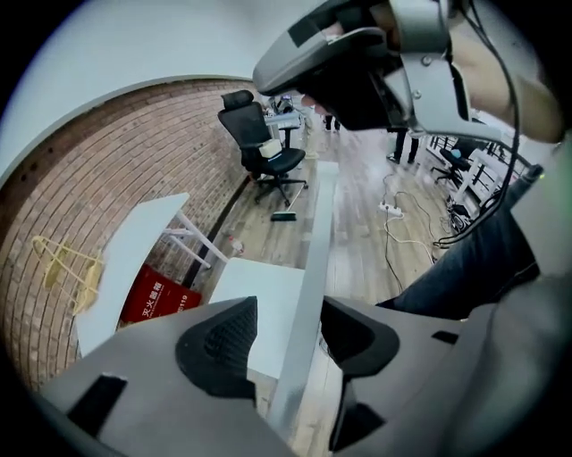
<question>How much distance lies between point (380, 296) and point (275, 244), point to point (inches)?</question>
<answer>roughly 35.2 in</answer>
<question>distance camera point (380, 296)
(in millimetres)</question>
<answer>Its depth is about 749 mm.</answer>
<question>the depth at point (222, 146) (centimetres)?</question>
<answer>Looks like 132.5 cm.</answer>
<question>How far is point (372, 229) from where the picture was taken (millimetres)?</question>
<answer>1084 mm or so.</answer>
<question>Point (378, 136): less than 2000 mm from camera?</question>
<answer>no</answer>
